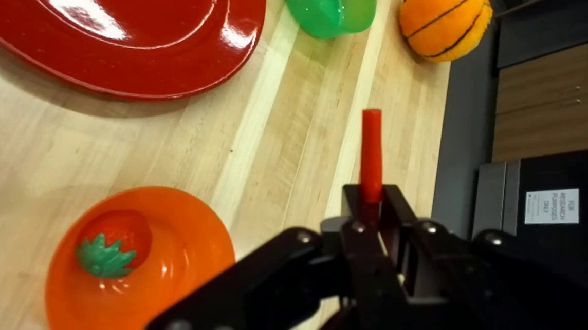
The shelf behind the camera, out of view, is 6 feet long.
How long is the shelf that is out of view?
6 feet long.

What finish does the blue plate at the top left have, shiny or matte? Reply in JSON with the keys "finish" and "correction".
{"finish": "shiny", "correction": "The plate is red, not blue."}

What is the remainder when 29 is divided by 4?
The remainder is 1, because 4 times 7 is 28.

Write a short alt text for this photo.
A black gripper holds a thin red piece above a wooden surface with colourful dishes and toys.

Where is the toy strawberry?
The toy strawberry is in the orange bowl.

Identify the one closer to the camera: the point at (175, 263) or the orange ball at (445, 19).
The point at (175, 263)

